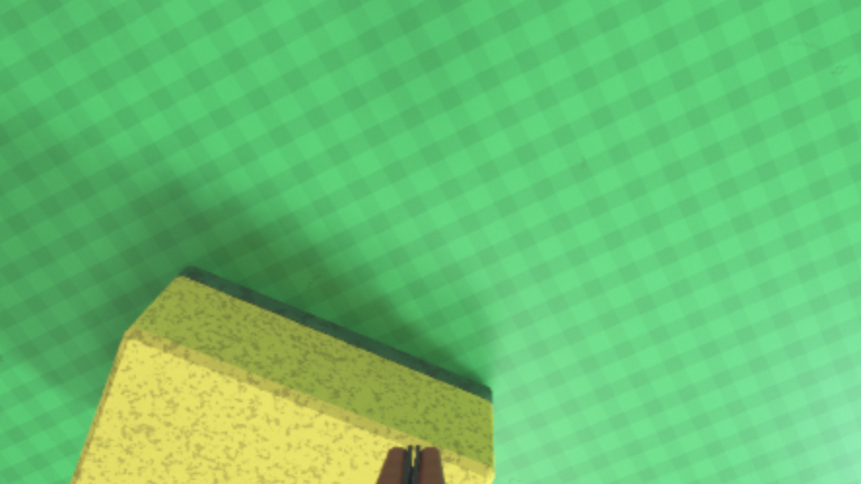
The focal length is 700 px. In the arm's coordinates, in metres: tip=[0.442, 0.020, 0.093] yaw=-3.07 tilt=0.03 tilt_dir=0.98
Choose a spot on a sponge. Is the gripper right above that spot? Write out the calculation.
Sponge: pixel (263, 436)
Going straight down, the gripper lands at: (433, 314)
Error right in the image ≈ -0.040 m
Error up in the image ≈ -0.014 m
Image right, in the arm's axes = (cos(yaw), sin(yaw)) = (cos(-3.07), sin(-3.07)) = (-0.997, -0.072)
Image up, in the arm's axes = (-sin(yaw), cos(yaw)) = (0.072, -0.997)
Move = error right × image right + error up × image up = -0.040 × (-0.997, -0.072) + (-0.014) × (0.072, -0.997) = (0.039, 0.017) m
New position = tip + move = (0.442, 0.020) + (0.039, 0.017) = (0.481, 0.037) m
Distance to move = √(0.039² + 0.017²) = 0.043 m
Lined up (within 0.02 m)? 0.043 ≥ 0.02, so no
